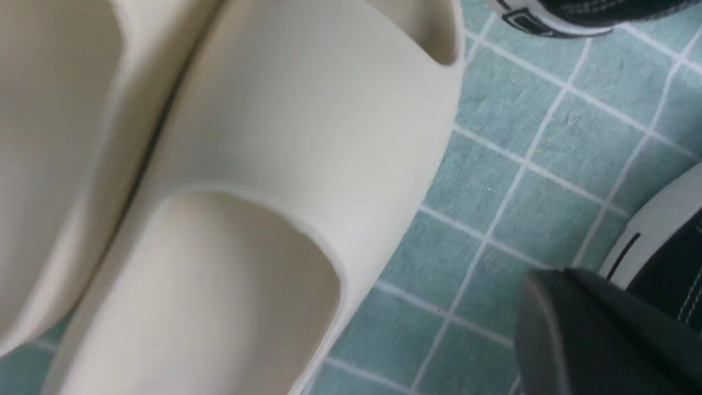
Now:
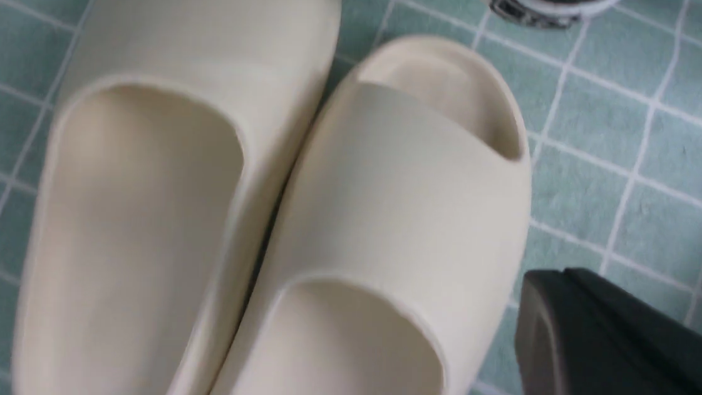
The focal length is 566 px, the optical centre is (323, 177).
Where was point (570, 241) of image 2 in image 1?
[490, 149]
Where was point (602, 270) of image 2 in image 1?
[517, 180]
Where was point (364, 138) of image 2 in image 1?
[277, 26]
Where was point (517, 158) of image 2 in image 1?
[451, 62]
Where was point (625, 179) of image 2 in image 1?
[557, 89]
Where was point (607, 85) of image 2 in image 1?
out of view
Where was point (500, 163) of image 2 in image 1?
[431, 67]
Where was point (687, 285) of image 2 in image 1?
[598, 197]
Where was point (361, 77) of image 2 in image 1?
out of view
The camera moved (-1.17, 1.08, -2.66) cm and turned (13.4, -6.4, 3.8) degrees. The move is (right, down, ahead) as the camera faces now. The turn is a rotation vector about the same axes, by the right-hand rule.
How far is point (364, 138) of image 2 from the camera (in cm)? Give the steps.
In image 1: (277, 26)
Lens distortion: small
With the camera's turn undone = (277, 26) rotated by (-13.4, 6.4, -3.8) degrees = (336, 163)
Shift in x = 336 - 364 = -28 px
Pixels from centre = 336 - 323 = 13 px
Depth = (focal length * move right - pixels from centre * move ahead) / shift = (566 * (-1.17) - 13 * (-2.66)) / (-28) = (-662.22 - (-34.58)) / (-28) = -627.64 / (-28) = 22.4 cm
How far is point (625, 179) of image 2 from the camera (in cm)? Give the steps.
In image 1: (557, 89)
Lens distortion: small
With the camera's turn undone = (557, 89) rotated by (-13.4, 6.4, -3.8) degrees = (629, 203)
Shift in y = 203 - 179 = 24 px
Pixels from centre = 203 - 177 = 26 px
Depth = (focal length * move down - pixels from centre * move ahead) / shift = (566 * 1.08 - 26 * (-2.66)) / 24 = (611.28 - (-69.16)) / 24 = 680.44 / 24 = 28.4 cm
